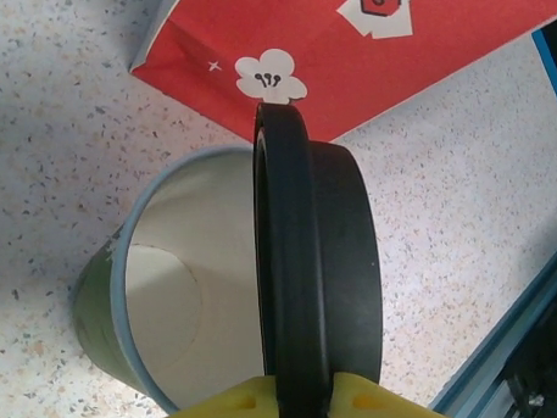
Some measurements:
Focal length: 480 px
Q1. checking depth order, the surface at 412,222 or the surface at 493,29 nearer the camera?
A1. surface at 493,29

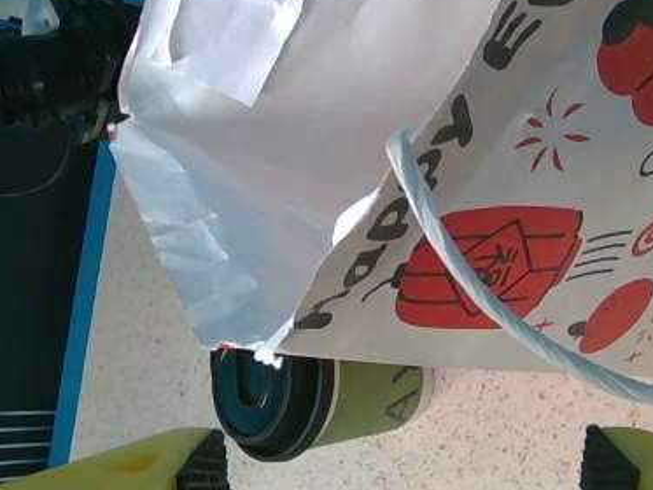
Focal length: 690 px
Q2. checking depth order, the surface at 470,242 or the surface at 249,198 nearer the camera?
A2. surface at 470,242

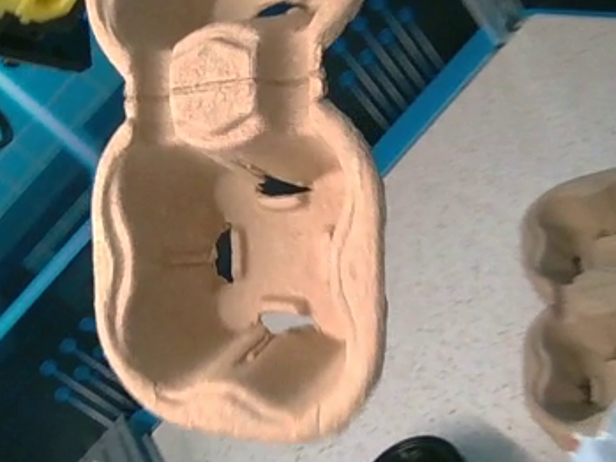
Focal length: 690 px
Q3. checking depth order, the surface at 556,394 or the surface at 498,275 nearer the camera?
A3. surface at 556,394

